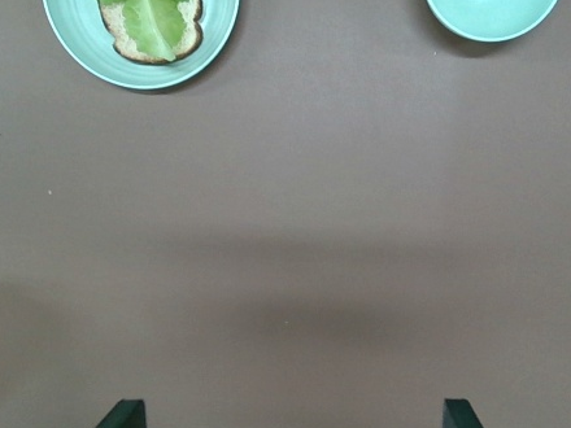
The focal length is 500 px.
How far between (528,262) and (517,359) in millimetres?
114

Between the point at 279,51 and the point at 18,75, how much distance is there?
0.283 meters

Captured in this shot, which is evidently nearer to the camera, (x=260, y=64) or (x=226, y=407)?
(x=260, y=64)

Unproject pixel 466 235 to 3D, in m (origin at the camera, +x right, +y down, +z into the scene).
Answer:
(0.198, 0.023, 0.536)

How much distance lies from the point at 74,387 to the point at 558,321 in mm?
567

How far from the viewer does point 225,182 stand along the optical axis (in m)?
0.556

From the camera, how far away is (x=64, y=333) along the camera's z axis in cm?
60.3

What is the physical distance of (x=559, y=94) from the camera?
505 millimetres

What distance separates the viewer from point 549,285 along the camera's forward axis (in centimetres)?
53.4

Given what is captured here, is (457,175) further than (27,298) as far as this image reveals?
No

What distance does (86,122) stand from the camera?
0.564m

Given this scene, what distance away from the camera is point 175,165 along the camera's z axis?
1.836 feet

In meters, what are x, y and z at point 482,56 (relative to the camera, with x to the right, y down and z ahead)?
(0.205, -0.164, 0.509)

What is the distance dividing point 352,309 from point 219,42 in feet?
1.047

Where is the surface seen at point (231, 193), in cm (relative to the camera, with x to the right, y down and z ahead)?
(-5.8, -2.2, 55.7)

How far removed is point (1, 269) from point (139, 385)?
206 millimetres

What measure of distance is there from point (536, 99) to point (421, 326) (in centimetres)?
27.5

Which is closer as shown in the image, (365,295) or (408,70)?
(408,70)

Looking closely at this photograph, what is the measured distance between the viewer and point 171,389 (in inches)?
23.60

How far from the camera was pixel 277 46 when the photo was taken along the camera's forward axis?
1.738 feet

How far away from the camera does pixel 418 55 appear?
1.691 ft
